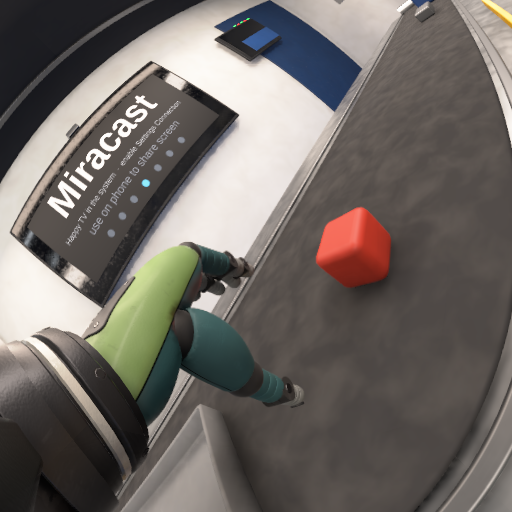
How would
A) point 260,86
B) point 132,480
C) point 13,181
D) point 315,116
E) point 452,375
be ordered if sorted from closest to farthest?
point 452,375 → point 132,480 → point 13,181 → point 260,86 → point 315,116

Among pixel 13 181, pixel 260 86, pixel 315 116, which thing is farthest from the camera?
pixel 315 116

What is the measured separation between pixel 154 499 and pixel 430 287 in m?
0.546

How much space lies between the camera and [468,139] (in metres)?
0.186

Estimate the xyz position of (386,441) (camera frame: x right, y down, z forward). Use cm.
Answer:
(9.2, 13.0, 11.9)

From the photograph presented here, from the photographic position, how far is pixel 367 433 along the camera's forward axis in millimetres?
136

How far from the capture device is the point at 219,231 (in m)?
2.376

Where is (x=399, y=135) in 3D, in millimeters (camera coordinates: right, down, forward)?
(246, -206, 332)

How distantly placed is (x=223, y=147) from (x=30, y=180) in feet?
7.030

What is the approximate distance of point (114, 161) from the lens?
1.899 m

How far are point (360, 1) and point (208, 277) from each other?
478.6 centimetres

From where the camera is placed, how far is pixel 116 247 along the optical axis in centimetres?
192.0

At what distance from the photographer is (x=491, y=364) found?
8.9 centimetres

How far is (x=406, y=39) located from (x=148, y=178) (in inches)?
85.53

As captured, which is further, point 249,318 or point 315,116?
point 315,116

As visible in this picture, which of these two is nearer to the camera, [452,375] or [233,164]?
[452,375]

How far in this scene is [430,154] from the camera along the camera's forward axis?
0.242 metres

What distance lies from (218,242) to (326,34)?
430.2cm

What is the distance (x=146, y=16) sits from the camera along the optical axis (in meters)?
1.741

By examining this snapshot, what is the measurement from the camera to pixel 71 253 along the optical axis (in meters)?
1.762

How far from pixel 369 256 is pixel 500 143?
7.90 inches

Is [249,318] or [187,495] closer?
[187,495]

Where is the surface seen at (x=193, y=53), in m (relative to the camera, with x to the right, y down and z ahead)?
(-0.786, -2.546, 2.254)
